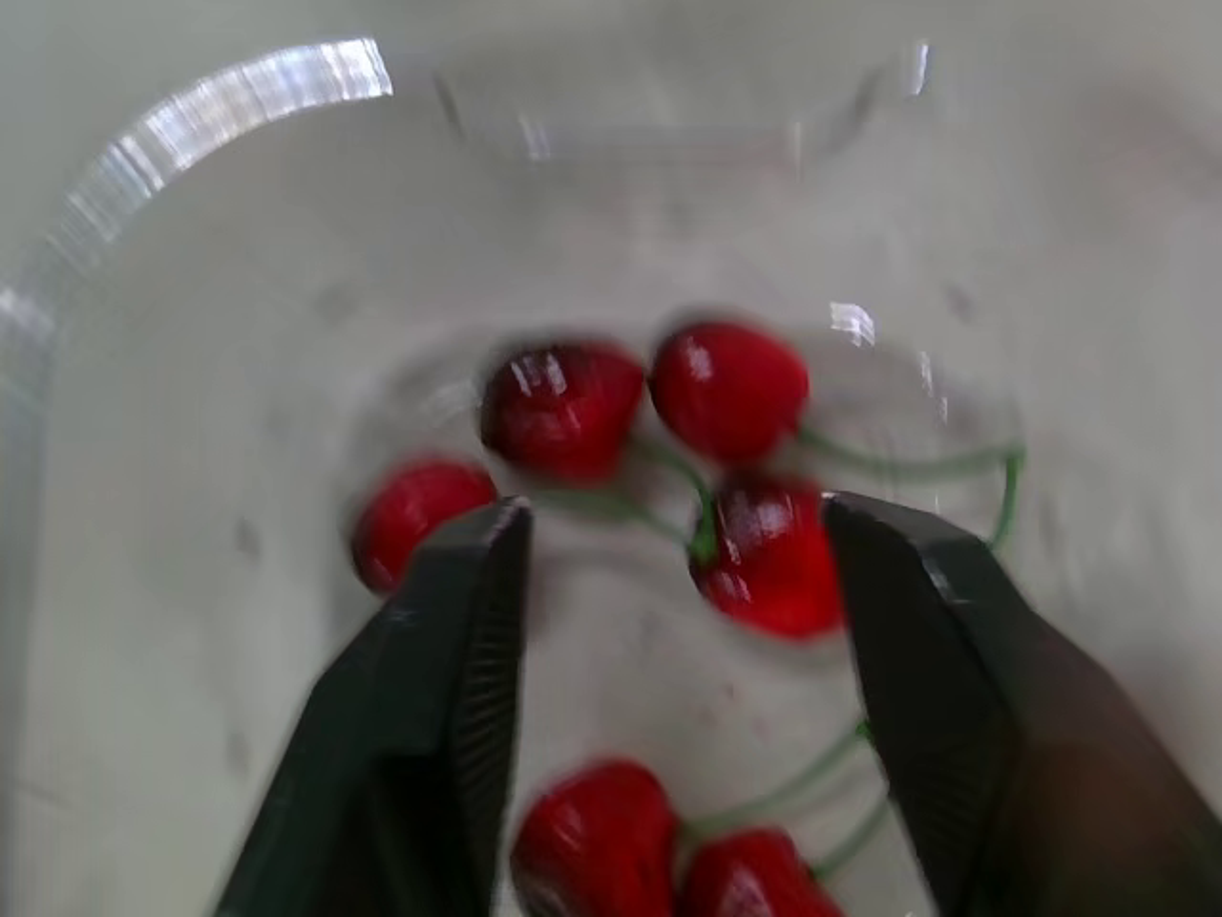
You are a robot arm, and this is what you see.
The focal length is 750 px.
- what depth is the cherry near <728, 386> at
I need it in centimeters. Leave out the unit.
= 14.1
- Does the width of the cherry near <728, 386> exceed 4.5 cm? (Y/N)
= N
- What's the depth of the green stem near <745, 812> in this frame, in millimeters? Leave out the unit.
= 141
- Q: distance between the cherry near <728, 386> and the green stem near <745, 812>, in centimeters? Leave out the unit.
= 8.1
